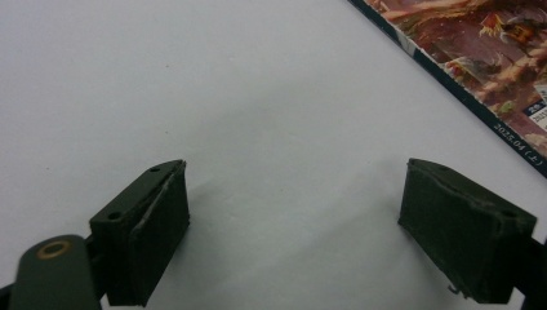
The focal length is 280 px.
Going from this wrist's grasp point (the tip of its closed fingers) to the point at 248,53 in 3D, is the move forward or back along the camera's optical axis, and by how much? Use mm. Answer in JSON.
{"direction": "forward", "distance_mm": 28}

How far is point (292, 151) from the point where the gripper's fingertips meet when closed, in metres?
0.009

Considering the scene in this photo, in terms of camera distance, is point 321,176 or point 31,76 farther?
point 31,76

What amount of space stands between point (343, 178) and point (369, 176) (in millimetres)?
10

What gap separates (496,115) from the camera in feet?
0.376

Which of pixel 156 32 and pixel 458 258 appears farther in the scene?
pixel 156 32

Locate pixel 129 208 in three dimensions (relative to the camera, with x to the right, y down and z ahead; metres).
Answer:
(-0.032, 0.012, 0.061)

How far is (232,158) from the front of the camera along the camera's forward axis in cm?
11.3

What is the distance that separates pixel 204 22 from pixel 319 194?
0.114 meters

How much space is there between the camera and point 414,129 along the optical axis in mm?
120

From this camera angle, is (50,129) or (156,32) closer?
(50,129)

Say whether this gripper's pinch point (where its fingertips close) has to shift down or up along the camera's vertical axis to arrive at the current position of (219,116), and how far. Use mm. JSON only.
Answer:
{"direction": "up", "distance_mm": 24}

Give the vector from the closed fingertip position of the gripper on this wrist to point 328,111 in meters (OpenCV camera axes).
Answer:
(0.015, -0.027, 0.011)

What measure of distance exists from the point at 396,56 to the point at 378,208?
8.2cm

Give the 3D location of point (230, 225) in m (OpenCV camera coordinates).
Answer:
(-0.016, 0.025, 0.101)

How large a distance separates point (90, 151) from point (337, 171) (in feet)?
0.331

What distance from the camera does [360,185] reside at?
4.25 inches

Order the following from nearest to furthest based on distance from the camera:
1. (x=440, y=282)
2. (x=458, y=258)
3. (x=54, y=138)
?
(x=458, y=258), (x=440, y=282), (x=54, y=138)

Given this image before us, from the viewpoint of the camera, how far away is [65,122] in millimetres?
122

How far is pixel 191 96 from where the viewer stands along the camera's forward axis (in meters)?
0.129

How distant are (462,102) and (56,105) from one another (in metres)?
0.184

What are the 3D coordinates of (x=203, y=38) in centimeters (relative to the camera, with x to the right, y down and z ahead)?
(-3.7, -6.2, 14.7)

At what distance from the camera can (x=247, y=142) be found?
0.384ft

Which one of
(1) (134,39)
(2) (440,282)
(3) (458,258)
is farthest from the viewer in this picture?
(1) (134,39)

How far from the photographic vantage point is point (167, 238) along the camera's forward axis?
0.245ft

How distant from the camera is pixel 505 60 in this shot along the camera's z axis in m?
0.129

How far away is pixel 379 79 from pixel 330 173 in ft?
0.186
